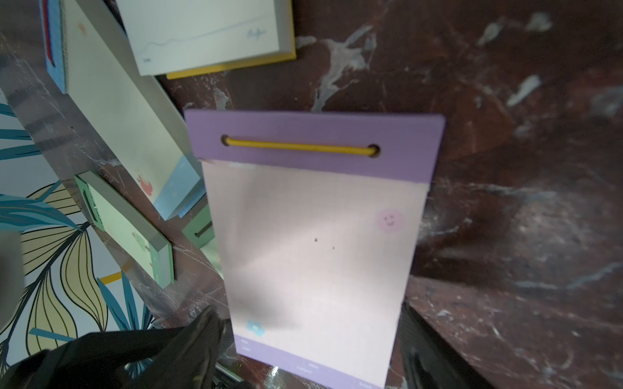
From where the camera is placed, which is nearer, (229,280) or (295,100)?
(295,100)

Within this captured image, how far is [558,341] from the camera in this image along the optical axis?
0.281ft

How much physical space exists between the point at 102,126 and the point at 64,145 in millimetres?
209

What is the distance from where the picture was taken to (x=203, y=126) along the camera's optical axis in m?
0.087

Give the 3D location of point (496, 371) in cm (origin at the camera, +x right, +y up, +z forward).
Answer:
(9.2, -8.2, 10.6)

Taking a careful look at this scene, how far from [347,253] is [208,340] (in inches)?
2.48

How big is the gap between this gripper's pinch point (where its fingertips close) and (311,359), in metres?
0.046

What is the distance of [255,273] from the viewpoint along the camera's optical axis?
0.366 feet

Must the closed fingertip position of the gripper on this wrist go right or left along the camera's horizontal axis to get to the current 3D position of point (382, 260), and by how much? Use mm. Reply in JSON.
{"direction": "right", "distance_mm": 29}

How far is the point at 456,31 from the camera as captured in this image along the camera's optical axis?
0.064 meters

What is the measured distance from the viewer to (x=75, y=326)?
44.0 centimetres

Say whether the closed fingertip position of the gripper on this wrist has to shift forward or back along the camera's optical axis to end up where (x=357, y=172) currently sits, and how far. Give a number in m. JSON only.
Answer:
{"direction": "back", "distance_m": 0.021}

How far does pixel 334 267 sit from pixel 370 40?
0.268 ft

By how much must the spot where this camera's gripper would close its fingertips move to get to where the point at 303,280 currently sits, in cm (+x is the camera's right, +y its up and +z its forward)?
(-0.2, 1.2, 0.7)

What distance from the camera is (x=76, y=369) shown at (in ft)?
0.348

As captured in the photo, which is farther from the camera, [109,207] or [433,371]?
[109,207]

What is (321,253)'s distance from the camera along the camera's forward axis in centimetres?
9.3

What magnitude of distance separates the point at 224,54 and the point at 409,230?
9.6 centimetres

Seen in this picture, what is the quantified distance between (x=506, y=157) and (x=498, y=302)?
0.060m

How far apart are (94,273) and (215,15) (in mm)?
610

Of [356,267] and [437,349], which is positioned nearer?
[437,349]

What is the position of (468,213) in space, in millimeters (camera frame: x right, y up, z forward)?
(61, -8, 83)

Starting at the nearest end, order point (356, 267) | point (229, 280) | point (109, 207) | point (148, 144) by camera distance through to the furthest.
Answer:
point (356, 267)
point (229, 280)
point (148, 144)
point (109, 207)

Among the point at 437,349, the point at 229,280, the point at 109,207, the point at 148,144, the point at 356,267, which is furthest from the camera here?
the point at 109,207

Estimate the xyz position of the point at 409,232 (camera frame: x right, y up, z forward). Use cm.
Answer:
(3.6, -1.4, 7.6)

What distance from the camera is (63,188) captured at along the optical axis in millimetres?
434

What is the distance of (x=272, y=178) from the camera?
0.086 meters
